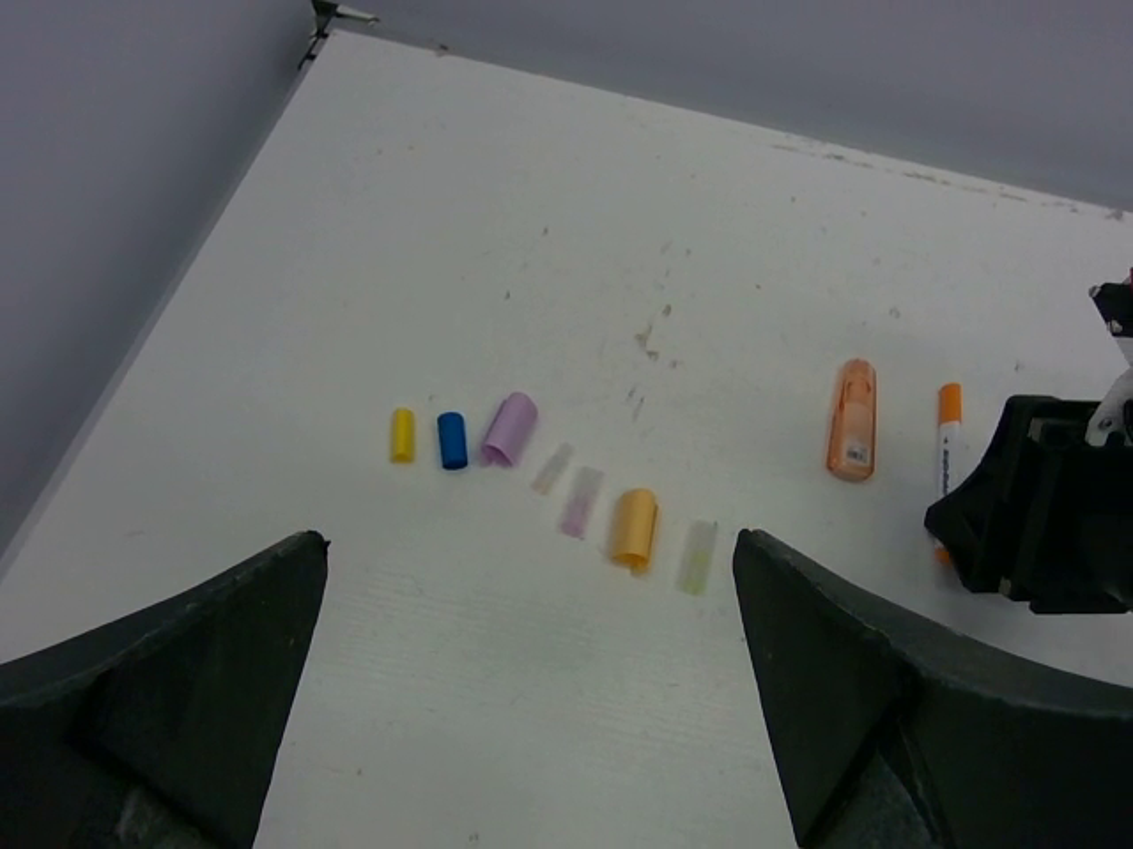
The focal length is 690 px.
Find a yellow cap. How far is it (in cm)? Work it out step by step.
Position in the image: (402, 435)
Edges: (402, 409), (402, 464)
Size in pixels = 464 - 409 = 55 px
Actual size ~ 3.4 cm
Distance = focal length * actual size / size in pixels = 690 * 3.4 / 55 = 42.7 cm
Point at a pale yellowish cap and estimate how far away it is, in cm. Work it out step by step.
Position in the image: (698, 556)
Edges: (689, 592), (704, 523)
Size in pixels = sqrt((704 - 689)**2 + (592 - 523)**2) = 71 px
Actual size ~ 4.0 cm
Distance = focal length * actual size / size in pixels = 690 * 4.0 / 71 = 38.9 cm
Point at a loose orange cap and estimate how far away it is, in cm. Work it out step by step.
Position in the image: (632, 527)
Edges: (626, 566), (641, 488)
Size in pixels = sqrt((641 - 626)**2 + (566 - 488)**2) = 79 px
Actual size ~ 4.3 cm
Distance = focal length * actual size / size in pixels = 690 * 4.3 / 79 = 37.6 cm
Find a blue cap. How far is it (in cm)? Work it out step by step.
Position in the image: (452, 441)
Edges: (450, 412), (454, 469)
Size in pixels = sqrt((454 - 450)**2 + (469 - 412)**2) = 57 px
Actual size ~ 3.3 cm
Distance = focal length * actual size / size in pixels = 690 * 3.3 / 57 = 39.9 cm
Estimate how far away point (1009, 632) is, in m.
0.39
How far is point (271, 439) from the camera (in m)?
0.39
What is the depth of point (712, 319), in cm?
46.2
